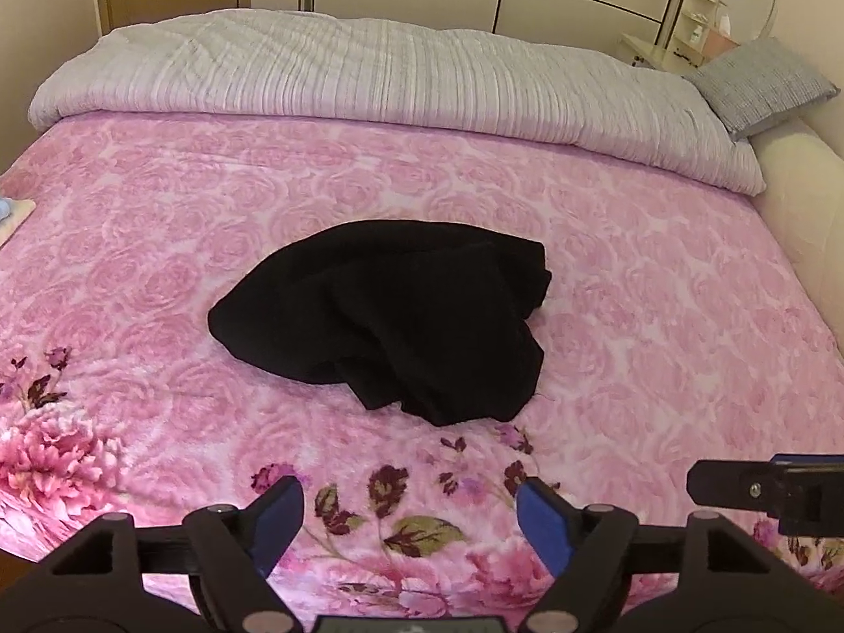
the black garment near (x=414, y=312) est. width:
39 cm.
estimated 3D distance, the black garment near (x=414, y=312) to the pink rose-patterned bedspread near (x=75, y=388):
46 cm.
the black garment near (x=414, y=312) depth:
57 cm.
